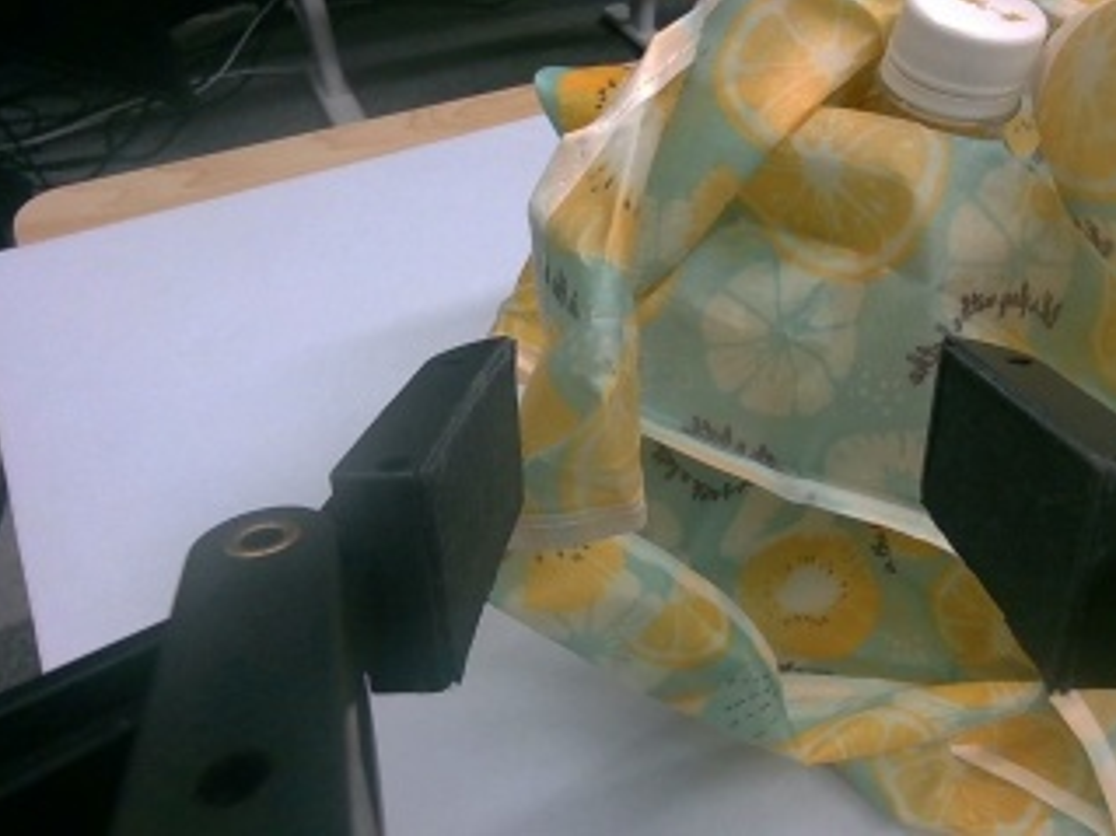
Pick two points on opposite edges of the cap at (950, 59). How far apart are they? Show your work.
True size ≈ 3.1 cm
Opposite edges: (883, 59), (1037, 59)
Size in the image = 1037 − 883 = 154 px
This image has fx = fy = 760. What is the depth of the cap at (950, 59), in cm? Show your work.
Distance = focal length × true size / size in the image = 760 × 3.1 / 154 = 15.3 cm
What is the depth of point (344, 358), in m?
0.30
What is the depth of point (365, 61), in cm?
171.1
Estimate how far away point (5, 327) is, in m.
0.29
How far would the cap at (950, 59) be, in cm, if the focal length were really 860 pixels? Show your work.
Distance = focal length × true size / size in the image = 860 × 3.1 / 154 = 17.3 cm
